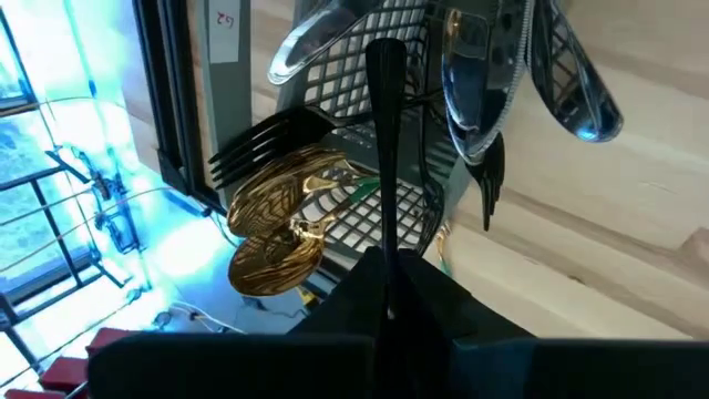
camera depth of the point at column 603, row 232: 28.5 cm.
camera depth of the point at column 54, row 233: 281.8 cm.
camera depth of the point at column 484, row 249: 35.2 cm.
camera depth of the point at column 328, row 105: 20.7 cm.
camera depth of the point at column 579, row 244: 30.0 cm.
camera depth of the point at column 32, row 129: 251.1 cm.
